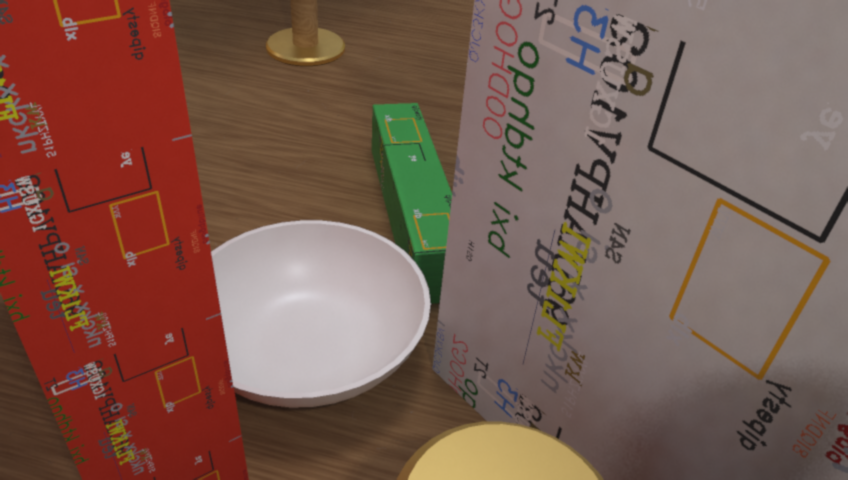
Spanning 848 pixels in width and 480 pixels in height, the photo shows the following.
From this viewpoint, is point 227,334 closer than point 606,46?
No

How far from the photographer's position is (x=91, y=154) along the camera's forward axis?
0.18 meters

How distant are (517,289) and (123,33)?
0.19 metres

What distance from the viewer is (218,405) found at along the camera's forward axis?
26.6 cm

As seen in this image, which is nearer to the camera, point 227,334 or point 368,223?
point 227,334

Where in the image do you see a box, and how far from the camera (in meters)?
(413, 188), 0.459 meters

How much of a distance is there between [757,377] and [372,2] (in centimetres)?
68.3

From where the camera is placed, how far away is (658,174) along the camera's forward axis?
0.23 m

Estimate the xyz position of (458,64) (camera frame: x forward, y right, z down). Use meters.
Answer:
(0.701, 0.034, -0.175)

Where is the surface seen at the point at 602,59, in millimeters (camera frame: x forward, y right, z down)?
(229, 58, -59)

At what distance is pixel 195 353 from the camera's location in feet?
0.80

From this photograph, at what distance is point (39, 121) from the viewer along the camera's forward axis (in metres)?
0.17

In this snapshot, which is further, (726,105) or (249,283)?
(249,283)

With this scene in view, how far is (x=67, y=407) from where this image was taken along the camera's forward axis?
0.737 ft

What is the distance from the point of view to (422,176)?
0.47m

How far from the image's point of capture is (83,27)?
16.3cm

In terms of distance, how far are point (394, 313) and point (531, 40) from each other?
0.669 ft

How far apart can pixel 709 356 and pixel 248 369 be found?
241mm
